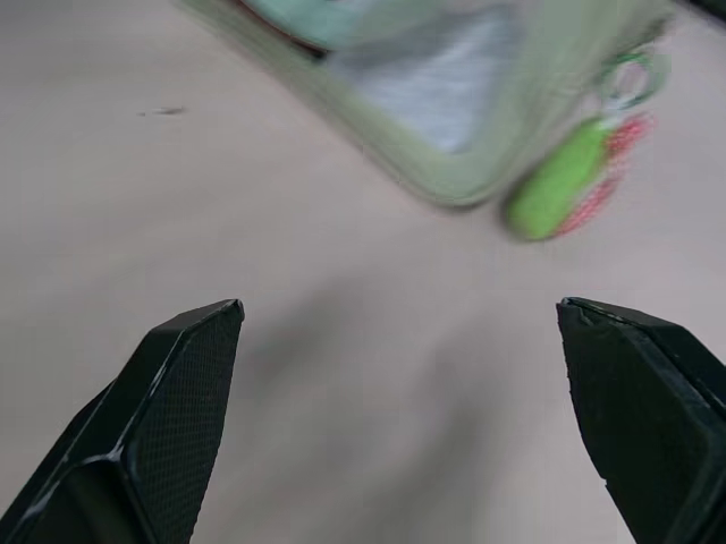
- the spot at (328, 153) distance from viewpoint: 21.5 cm.
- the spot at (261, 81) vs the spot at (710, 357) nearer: The spot at (710, 357).
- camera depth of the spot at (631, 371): 7.1 cm.
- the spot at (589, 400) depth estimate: 8.4 cm.
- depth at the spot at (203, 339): 7.8 cm.
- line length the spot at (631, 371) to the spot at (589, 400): 1.5 cm.
